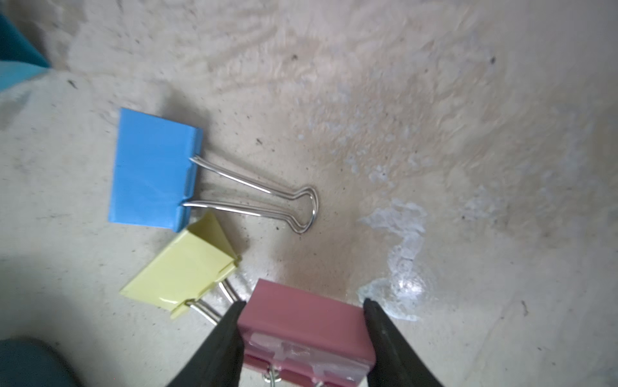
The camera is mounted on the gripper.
the yellow clip width (real) ... 0.033 meters.
the yellow clip camera range ... 0.108 meters.
